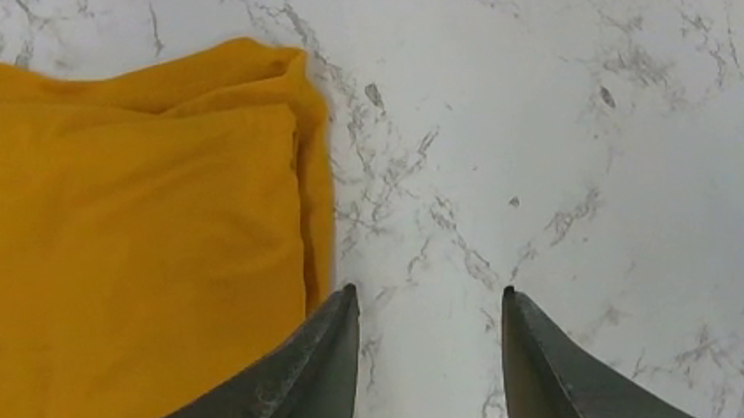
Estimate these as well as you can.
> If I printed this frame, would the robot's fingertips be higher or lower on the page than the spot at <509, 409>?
higher
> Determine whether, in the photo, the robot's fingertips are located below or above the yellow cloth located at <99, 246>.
below
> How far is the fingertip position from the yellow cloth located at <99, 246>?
0.227 m
